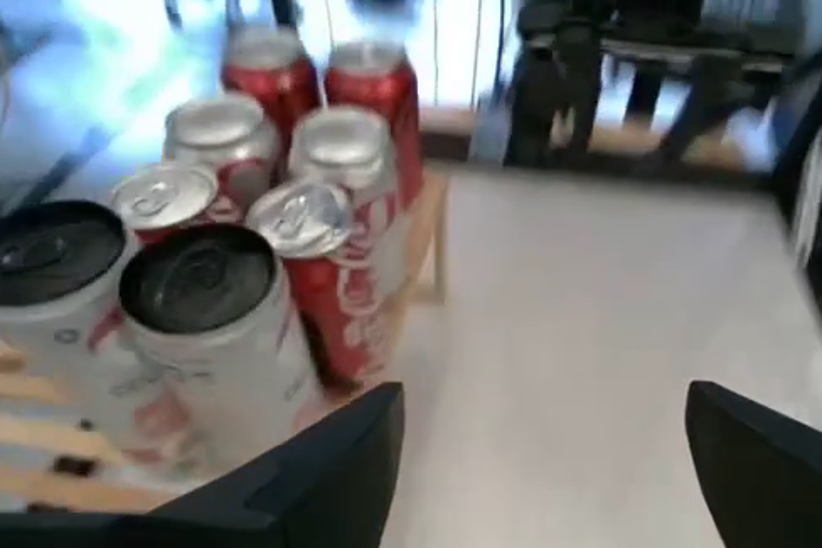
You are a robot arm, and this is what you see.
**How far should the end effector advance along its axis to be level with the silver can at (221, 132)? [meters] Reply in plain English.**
Looking down the gripper's axis, the fingertips are behind the silver can at (221, 132) by 0.221 m.

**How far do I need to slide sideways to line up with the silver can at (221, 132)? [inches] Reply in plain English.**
The TCP must translate sideways to align with the silver can at (221, 132), by 6.4 in to the left.

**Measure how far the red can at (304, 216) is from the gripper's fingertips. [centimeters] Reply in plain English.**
The separation between the fingertips and the red can at (304, 216) measures 18.8 cm.

